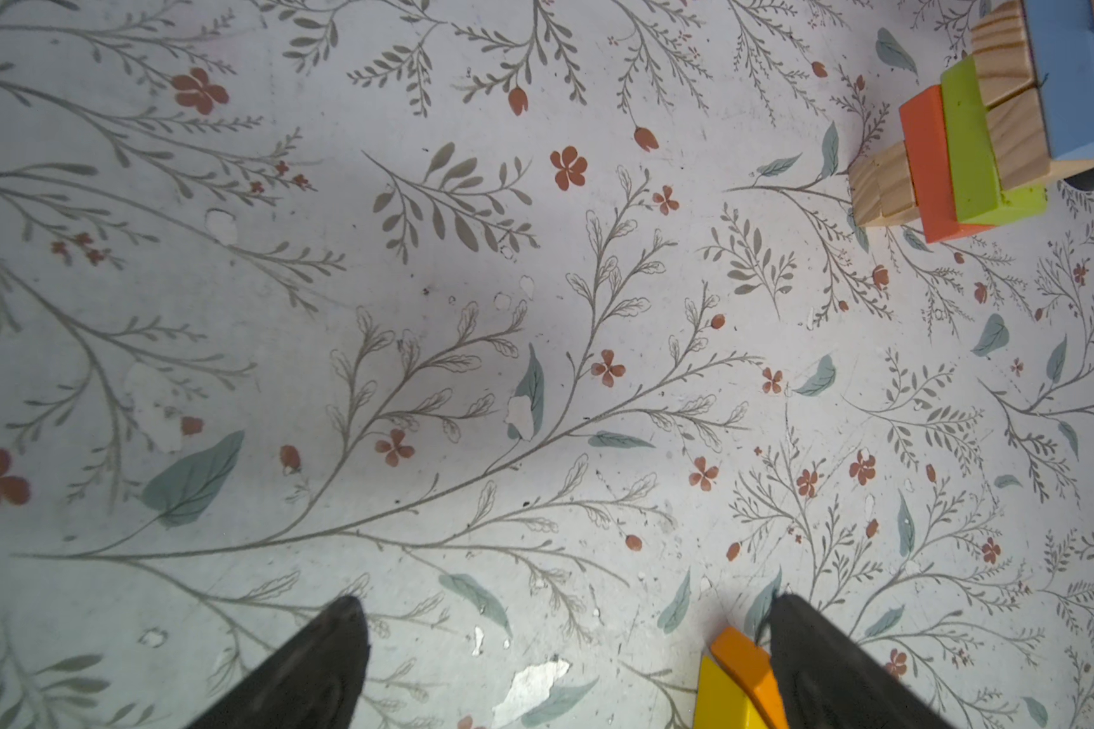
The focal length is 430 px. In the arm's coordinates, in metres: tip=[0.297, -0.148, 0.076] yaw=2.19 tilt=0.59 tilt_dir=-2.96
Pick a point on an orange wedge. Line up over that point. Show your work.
Orange wedge: at (744, 658)
Spot straight below the gripper: (517, 528)
Error right in the image ≈ 0.090 m
Error up in the image ≈ -0.051 m
Image right, in the arm's axes = (cos(yaw), sin(yaw)) = (cos(2.19), sin(2.19)) = (-0.580, 0.814)
Image up, in the arm's axes = (-sin(yaw), cos(yaw)) = (-0.814, -0.580)
Move = error right × image right + error up × image up = 0.090 × (-0.580, 0.814) + (-0.051) × (-0.814, -0.580) = (-0.011, 0.103) m
Target = tip + move = (0.297, -0.148) + (-0.011, 0.103) = (0.286, -0.045) m
Length of the move = √((-0.011)² + 0.103²) = 0.104 m
Lined up before the move (within 0.02 m)? 0.104 ≥ 0.02, so no
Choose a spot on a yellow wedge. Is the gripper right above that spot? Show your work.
Yellow wedge: at (731, 719)
Spot straight below the gripper: (517, 528)
Error right in the image ≈ 0.080 m
Error up in the image ≈ -0.068 m
Image right, in the arm's axes = (cos(yaw), sin(yaw)) = (cos(2.19), sin(2.19)) = (-0.580, 0.814)
Image up, in the arm's axes = (-sin(yaw), cos(yaw)) = (-0.814, -0.580)
Move = error right × image right + error up × image up = 0.080 × (-0.580, 0.814) + (-0.068) × (-0.814, -0.580) = (0.009, 0.105) m
Target = tip + move = (0.297, -0.148) + (0.009, 0.105) = (0.306, -0.043) m
Length of the move = √(0.009² + 0.105²) = 0.105 m
Lined up (within 0.02 m)? 0.105 ≥ 0.02, so no
